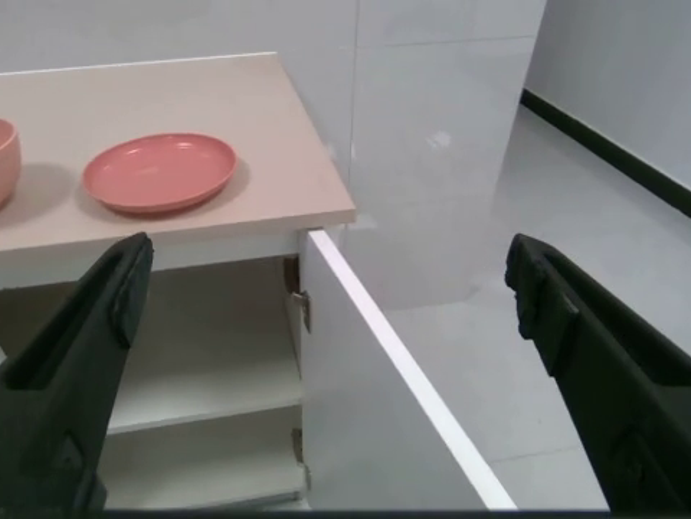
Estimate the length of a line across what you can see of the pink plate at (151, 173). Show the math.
Physical span ≈ 16.3 cm
Endpoints: (84, 173), (232, 173)
Apparent span = 232 − 84 = 148 px
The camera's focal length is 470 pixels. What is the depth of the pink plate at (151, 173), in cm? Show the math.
Distance from the camera = focal length × physical span / apparent span = 470 × 16.3 / 148 = 51.8 cm
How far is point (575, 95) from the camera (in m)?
1.999
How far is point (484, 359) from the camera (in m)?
1.243
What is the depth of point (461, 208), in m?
1.290
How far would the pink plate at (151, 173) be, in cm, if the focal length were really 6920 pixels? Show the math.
Distance from the camera = focal length × physical span / apparent span = 6920 × 16.3 / 148 = 762.1 cm
